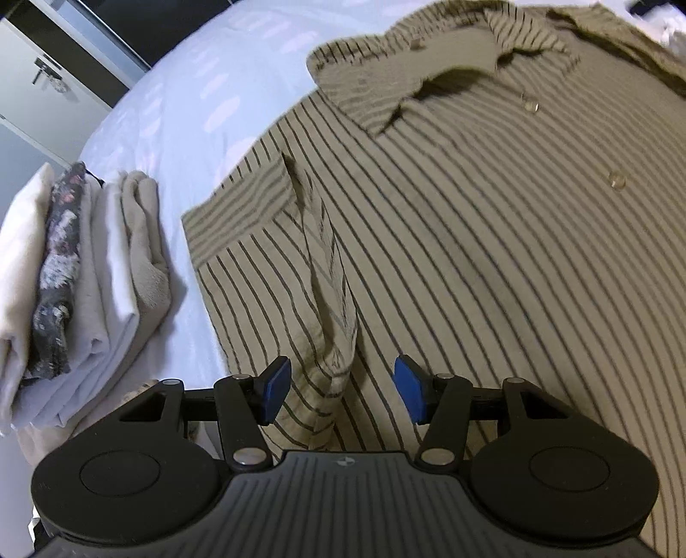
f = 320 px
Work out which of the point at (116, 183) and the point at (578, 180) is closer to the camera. the point at (578, 180)
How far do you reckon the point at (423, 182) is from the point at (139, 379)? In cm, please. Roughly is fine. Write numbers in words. thirty-two centimetres
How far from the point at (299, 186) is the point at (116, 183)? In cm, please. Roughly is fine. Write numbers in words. twenty-nine centimetres
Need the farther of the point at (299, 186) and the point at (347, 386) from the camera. the point at (299, 186)
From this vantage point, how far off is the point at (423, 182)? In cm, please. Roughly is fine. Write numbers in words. twenty-two centimetres
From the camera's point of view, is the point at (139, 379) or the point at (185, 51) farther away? the point at (185, 51)
